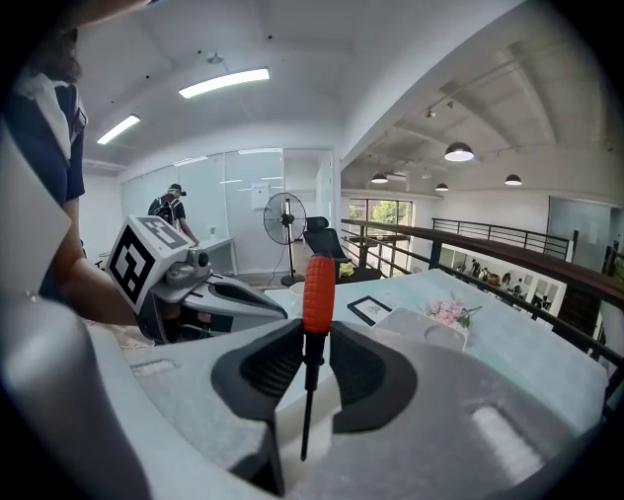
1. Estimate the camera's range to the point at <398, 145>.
4.054 m
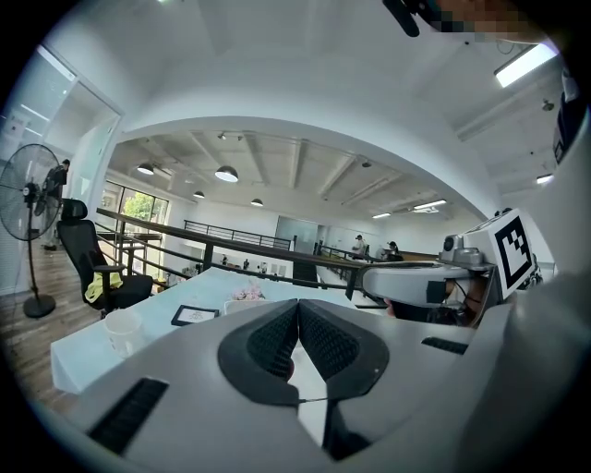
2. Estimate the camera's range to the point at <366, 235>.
6.393 m
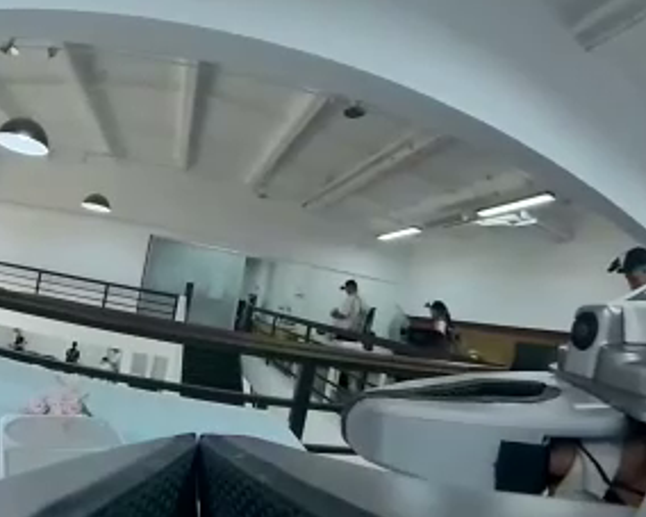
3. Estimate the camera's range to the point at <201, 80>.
4.054 m
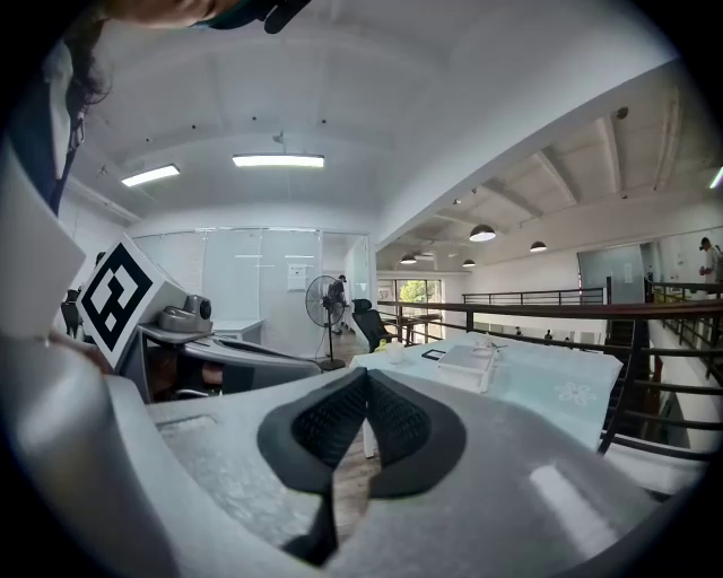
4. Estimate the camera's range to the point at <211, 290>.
2.615 m
